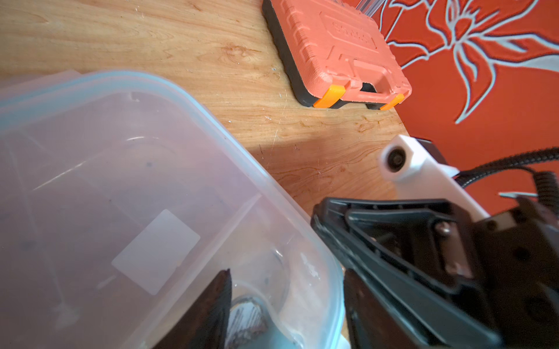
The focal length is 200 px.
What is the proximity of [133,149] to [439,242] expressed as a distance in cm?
22.5

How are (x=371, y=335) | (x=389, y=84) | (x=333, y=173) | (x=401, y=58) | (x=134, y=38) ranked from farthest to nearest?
(x=401, y=58) → (x=389, y=84) → (x=333, y=173) → (x=134, y=38) → (x=371, y=335)

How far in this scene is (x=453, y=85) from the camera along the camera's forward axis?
0.427 m

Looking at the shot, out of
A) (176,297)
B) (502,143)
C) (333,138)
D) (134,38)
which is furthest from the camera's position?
(502,143)

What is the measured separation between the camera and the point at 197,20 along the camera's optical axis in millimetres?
241

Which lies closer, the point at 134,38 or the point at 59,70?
the point at 59,70

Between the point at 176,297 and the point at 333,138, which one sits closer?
the point at 176,297

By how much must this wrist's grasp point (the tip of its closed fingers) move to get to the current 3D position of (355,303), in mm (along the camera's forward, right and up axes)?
(-21, 27, 3)

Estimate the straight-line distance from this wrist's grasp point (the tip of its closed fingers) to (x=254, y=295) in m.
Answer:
0.081

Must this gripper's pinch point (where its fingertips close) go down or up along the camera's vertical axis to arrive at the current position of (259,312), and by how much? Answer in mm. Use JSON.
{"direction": "down", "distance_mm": 56}

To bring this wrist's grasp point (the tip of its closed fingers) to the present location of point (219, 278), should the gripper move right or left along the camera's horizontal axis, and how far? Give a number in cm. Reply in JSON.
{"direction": "left", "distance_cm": 2.8}

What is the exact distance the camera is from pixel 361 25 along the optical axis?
14.37 inches

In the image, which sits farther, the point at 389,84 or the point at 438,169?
the point at 389,84

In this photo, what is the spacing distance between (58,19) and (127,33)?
0.045 metres

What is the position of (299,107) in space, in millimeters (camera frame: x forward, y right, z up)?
(280, 24, 82)

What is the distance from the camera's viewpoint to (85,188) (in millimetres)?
133

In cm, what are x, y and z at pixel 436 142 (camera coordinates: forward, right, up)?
(47.4, 37.2, 5.9)

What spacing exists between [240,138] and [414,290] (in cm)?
18.1

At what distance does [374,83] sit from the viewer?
33.6cm

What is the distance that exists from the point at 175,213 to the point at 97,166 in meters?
0.062

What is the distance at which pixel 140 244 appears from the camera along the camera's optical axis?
0.451 feet

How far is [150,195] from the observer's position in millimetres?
151

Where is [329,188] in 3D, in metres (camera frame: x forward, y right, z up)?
(0.253, 0.061, -0.023)

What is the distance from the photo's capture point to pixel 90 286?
119mm

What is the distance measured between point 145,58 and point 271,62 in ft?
0.514

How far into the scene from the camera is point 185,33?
8.85 inches

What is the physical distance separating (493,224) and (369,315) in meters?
0.103
